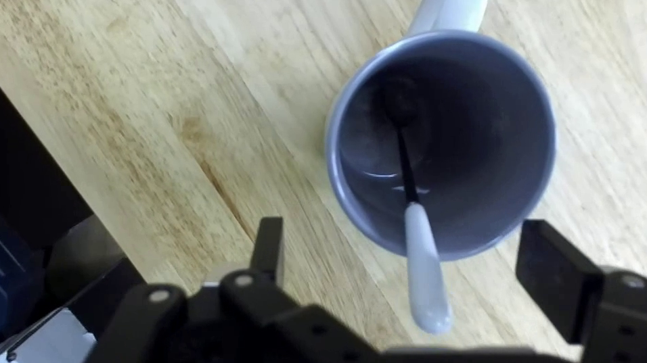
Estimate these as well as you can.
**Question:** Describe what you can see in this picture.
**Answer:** A mug with a spoon resting inside it sits on a light wooden surface, seen from above. The dark jaws of a gripper reach in from the bottom edge, and there are some dark objects off to the left.

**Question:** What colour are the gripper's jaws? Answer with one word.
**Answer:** Black

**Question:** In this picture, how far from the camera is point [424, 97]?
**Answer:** 28.2 centimeters

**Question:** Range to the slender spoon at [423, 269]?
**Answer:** 16.0 centimeters

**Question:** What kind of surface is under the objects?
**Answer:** They are on a light-coloured wooden surface with visible grain.

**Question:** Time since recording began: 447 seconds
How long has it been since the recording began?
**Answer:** 447 seconds

